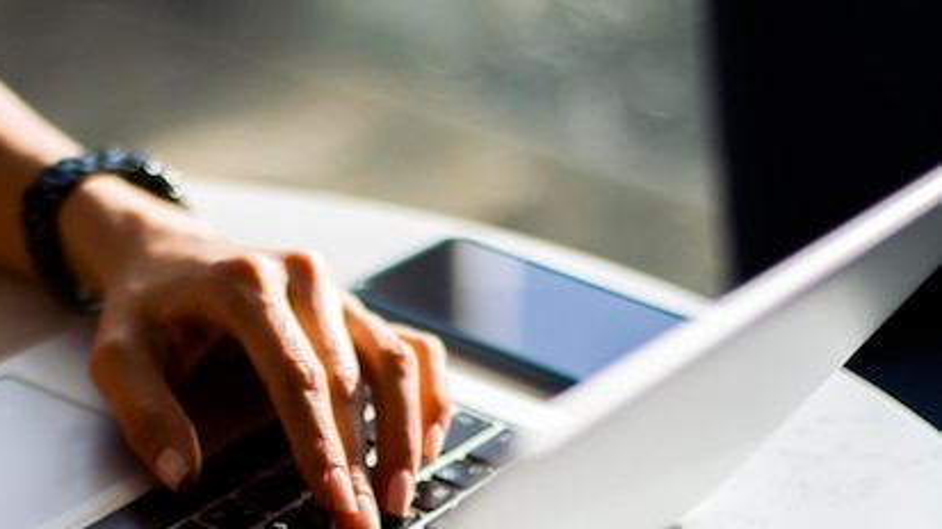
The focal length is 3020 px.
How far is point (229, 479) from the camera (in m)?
1.085
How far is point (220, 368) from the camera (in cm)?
115.8
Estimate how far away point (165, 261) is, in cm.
117.7
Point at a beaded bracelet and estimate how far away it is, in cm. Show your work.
Pixel: (62, 188)
Edge pixels: (30, 258), (142, 153)
Size in pixels = sqrt((142 - 30)**2 + (258 - 153)**2) = 154 px
Physical size ~ 6.3 cm
Distance from the camera = focal length * physical size / size in pixels = 3020 * 6.3 / 154 = 123.5 cm
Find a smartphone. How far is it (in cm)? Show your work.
Pixel: (514, 311)
Edge pixels: (363, 281), (676, 324)
Size in pixels = sqrt((676 - 363)**2 + (324 - 281)**2) = 316 px
Physical size ~ 12.6 cm
Distance from the camera = focal length * physical size / size in pixels = 3020 * 12.6 / 316 = 120.4 cm
